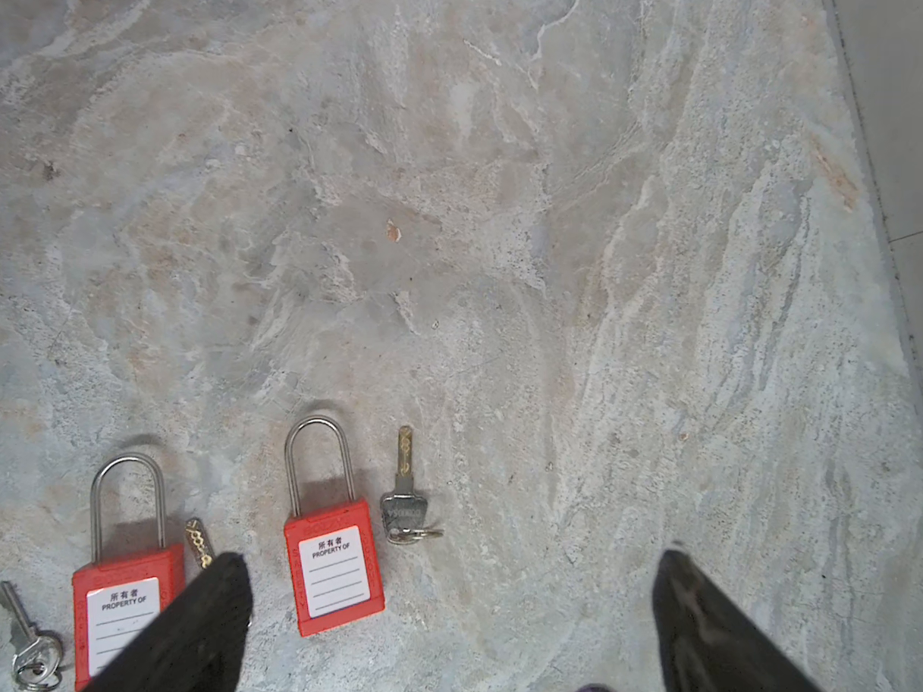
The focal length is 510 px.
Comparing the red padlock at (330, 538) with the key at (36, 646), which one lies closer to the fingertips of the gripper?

the red padlock

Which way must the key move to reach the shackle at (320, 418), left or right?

right

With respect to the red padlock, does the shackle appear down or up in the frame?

up

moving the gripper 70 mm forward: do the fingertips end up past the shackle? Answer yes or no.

no

